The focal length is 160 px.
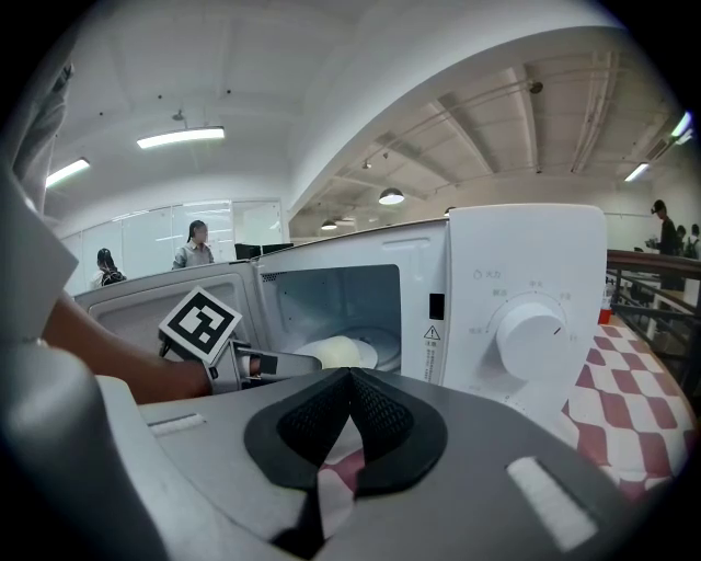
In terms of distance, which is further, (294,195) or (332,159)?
(294,195)

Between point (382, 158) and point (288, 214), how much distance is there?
7.997 feet

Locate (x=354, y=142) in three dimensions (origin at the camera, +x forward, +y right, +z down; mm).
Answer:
(1360, 32, -1410)

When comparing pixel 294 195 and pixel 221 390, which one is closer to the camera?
pixel 221 390

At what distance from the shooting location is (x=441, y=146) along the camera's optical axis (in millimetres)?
2812

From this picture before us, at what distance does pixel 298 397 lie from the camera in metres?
0.066

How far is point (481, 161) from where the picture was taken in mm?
3024

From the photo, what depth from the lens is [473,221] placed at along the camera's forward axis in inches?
2.99

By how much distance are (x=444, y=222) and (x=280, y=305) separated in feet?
1.136

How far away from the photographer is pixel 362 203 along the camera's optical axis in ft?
16.390

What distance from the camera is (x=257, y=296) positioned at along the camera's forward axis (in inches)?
12.40

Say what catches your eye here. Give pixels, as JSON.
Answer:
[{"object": "control panel", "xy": [526, 318]}]

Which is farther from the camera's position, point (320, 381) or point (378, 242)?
point (378, 242)

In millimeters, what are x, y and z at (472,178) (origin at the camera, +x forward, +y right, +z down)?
(3688, 3532, -3086)

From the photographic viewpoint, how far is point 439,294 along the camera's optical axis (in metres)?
0.123

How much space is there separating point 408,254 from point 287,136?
4.032 meters

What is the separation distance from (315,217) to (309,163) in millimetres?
2651

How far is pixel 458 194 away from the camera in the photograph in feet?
13.736
